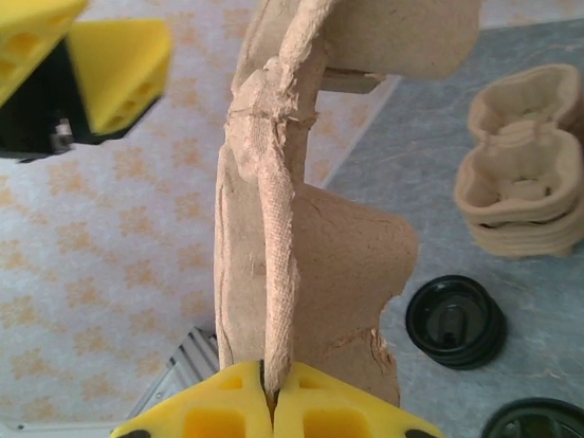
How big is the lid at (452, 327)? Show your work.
Actual size ≈ 8.3 cm
Edges: (427, 353), (486, 293)
Size in the image = sqrt((486 - 427)^2 + (353 - 293)^2) = 84 px
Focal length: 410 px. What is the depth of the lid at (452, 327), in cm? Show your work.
Depth = focal length * actual size / size in the image = 410 * 8.3 / 84 = 40.5 cm
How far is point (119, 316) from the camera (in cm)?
71.7
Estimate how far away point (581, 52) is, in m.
0.544
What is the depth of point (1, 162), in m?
0.563
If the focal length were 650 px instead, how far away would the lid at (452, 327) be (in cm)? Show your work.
Depth = focal length * actual size / size in the image = 650 * 8.3 / 84 = 64.2 cm
